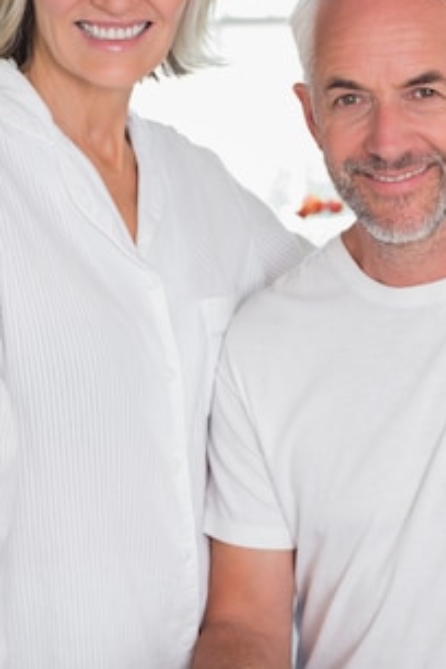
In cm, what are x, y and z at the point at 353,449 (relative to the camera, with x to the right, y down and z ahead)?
(15, 13, 185)

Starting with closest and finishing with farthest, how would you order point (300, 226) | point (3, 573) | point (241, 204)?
point (3, 573)
point (241, 204)
point (300, 226)

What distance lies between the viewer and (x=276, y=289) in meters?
1.97

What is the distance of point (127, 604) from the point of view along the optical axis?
1796mm

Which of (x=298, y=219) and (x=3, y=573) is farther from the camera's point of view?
(x=298, y=219)

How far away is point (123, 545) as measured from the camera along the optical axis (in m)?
1.79

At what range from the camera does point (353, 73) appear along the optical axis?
1.85 metres

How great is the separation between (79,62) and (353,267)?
1.31 feet

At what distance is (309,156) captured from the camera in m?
6.04

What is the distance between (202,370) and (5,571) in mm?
344

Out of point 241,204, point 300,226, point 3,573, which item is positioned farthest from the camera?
point 300,226

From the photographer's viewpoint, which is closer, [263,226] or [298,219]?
[263,226]

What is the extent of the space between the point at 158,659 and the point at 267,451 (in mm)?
272

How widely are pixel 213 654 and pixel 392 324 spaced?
0.43 meters

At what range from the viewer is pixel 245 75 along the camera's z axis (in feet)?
19.7

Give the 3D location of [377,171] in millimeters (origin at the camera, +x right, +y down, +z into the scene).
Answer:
(175, -185, 1852)

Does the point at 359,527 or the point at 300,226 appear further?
the point at 300,226

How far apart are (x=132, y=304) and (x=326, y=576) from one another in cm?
38

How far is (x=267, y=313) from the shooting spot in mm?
1942

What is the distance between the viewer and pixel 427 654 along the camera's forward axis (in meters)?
1.78

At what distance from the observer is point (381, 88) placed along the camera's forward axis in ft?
6.06

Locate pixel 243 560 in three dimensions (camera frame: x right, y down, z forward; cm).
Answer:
(2, 27, 190)

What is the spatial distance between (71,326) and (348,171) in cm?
37
